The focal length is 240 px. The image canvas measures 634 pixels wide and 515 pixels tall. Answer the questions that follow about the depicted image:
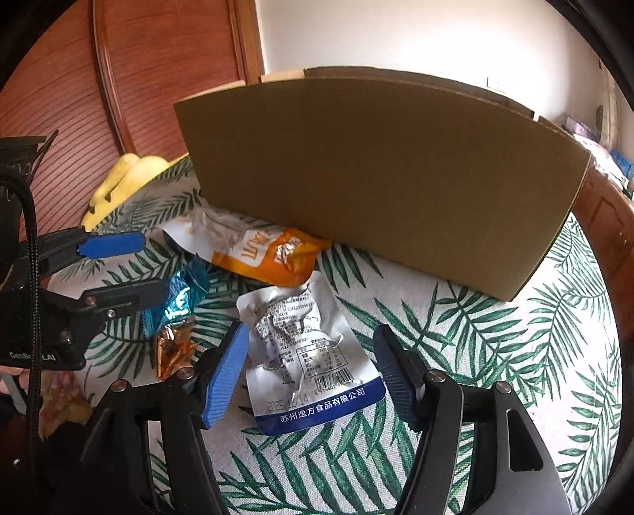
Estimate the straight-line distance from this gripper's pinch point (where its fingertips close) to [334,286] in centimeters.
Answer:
4.2

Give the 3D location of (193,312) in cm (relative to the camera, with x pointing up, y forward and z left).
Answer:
(-3.4, 15.5, 8.2)

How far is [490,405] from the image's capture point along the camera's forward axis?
5.3cm

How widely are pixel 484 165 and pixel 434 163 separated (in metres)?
0.026

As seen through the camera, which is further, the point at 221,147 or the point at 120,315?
the point at 221,147

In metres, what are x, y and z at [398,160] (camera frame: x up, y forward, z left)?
(0.054, 0.113, -0.046)

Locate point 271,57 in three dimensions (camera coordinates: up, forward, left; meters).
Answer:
(1.783, 1.538, 0.340)

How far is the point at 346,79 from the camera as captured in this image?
0.093 m

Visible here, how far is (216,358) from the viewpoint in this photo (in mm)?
84

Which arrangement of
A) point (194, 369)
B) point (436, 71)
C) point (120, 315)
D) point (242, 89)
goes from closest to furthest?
1. point (194, 369)
2. point (120, 315)
3. point (242, 89)
4. point (436, 71)

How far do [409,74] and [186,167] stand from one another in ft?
1.209

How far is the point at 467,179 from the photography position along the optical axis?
9.9 centimetres

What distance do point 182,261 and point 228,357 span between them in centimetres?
13.6

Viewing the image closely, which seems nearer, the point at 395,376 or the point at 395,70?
the point at 395,376

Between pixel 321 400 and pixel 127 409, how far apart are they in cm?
8.6

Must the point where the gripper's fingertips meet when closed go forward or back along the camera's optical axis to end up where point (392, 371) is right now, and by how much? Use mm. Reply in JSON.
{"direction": "back", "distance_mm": 42}

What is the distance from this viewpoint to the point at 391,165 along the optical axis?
0.118 m

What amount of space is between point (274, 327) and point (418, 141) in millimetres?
119

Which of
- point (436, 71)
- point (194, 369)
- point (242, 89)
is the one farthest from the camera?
point (436, 71)

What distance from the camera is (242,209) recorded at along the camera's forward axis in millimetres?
221

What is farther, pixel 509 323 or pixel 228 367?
pixel 509 323

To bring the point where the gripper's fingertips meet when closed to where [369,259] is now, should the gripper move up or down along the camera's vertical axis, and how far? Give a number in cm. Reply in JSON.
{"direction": "up", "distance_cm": 3.9}

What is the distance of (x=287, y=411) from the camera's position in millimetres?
101

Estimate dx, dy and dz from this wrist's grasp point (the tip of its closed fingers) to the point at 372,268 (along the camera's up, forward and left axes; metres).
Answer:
(0.033, 0.040, -0.043)

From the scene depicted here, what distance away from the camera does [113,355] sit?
13.0 cm

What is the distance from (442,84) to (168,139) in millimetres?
922

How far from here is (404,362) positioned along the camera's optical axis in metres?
0.084
